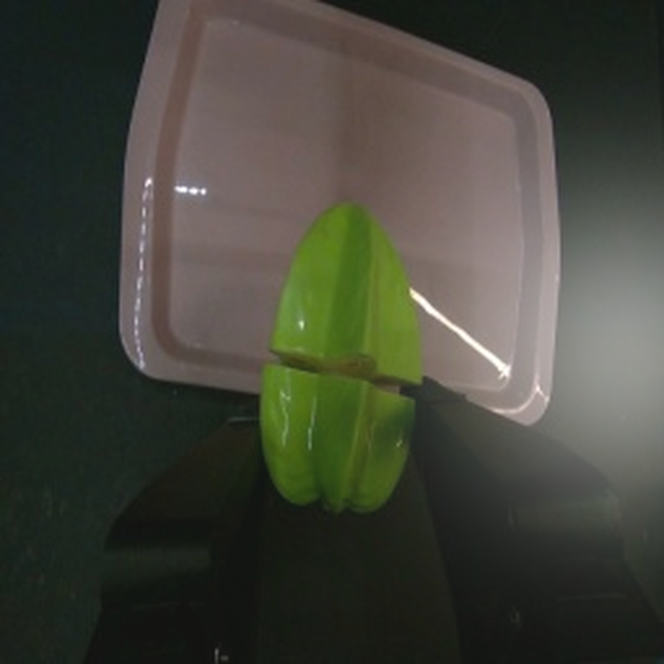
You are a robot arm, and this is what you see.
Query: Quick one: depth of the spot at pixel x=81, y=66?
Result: 16.9 cm.
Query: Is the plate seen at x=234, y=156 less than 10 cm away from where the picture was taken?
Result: No.
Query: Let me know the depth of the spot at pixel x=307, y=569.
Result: 17.8 cm.
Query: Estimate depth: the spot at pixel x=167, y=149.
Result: 17.0 cm.
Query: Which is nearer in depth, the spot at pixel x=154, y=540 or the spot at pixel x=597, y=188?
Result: The spot at pixel x=154, y=540.
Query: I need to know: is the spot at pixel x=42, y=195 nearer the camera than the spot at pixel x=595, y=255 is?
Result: Yes.
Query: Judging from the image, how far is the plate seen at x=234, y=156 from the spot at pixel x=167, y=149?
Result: 2.8 cm.
